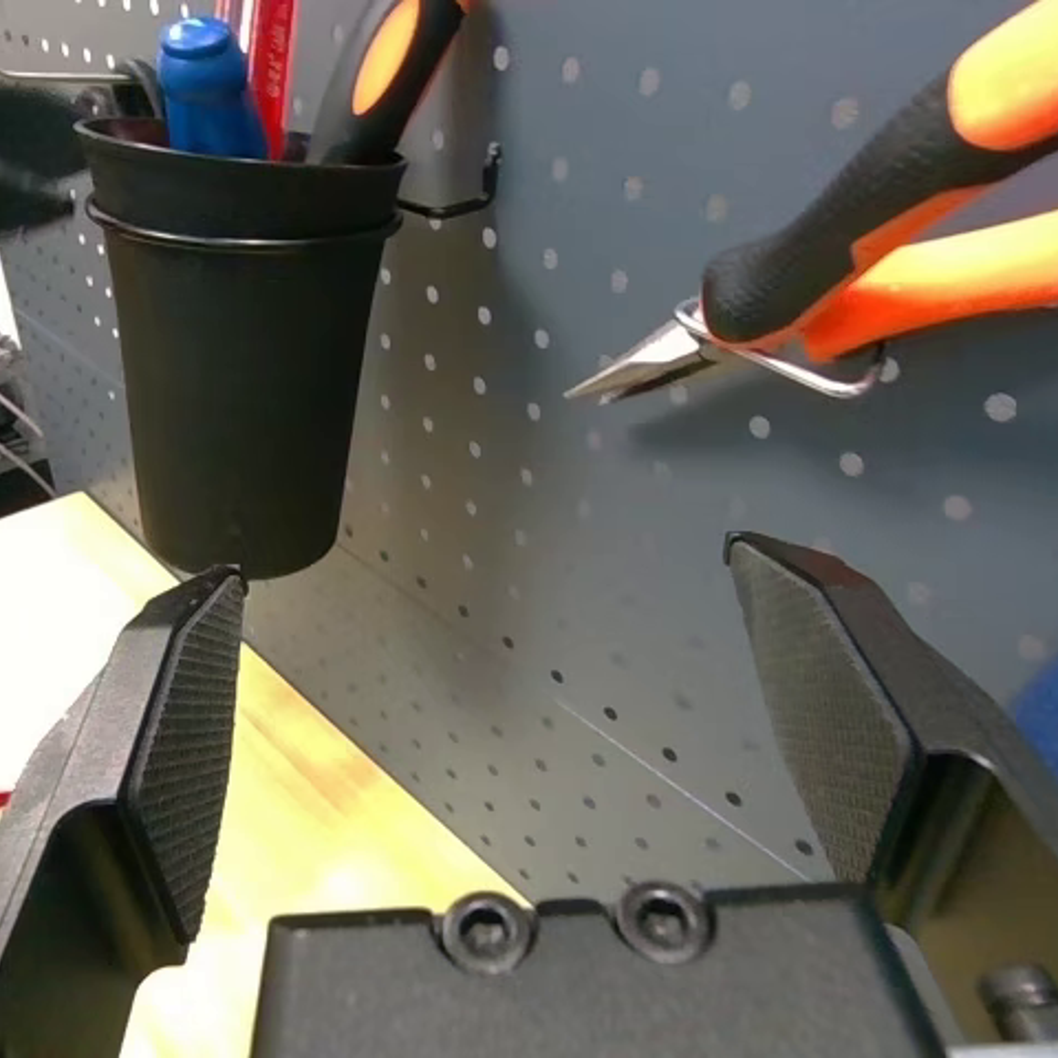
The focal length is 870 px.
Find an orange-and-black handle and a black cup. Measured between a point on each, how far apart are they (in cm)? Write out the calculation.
Orange-and-black handle: at (386, 67), depth ≈ 20.7 cm
Black cup: at (243, 263), depth ≈ 19.3 cm
Offset in the image plane ≈ 6.0 cm
Depth offset = 20.7 - 19.3 = 1.4 cm
Total distance = √(offset in the image plane² + depth offset²) = √(6.0² + 1.4²) = 6.2 cm
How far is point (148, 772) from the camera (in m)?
0.085
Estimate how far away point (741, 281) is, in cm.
15.3
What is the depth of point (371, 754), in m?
0.423
